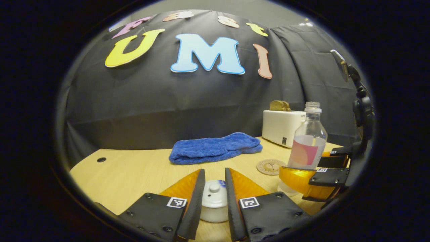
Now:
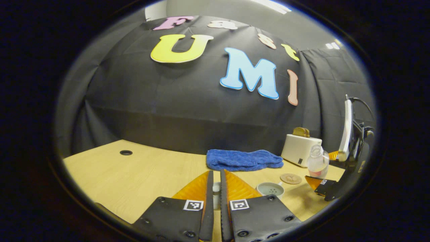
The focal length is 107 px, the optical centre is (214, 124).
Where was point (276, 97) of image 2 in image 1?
[242, 72]
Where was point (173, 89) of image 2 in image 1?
[128, 88]
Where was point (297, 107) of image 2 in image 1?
[272, 80]
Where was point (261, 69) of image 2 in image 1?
[220, 47]
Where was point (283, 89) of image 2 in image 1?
[250, 63]
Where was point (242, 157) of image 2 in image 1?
[210, 144]
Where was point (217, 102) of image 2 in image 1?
[171, 89]
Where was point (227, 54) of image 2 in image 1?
[178, 41]
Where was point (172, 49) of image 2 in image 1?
[124, 51]
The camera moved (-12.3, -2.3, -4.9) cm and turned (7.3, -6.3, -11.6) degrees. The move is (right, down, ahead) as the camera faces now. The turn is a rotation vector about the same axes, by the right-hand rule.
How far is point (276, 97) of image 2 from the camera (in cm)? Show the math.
Match in image 1: (242, 72)
Lens distortion: too large to triangulate
Depth ~ 57.1 cm
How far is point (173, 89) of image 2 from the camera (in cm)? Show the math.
Match in image 1: (128, 88)
Lens distortion: too large to triangulate
Depth ~ 47.0 cm
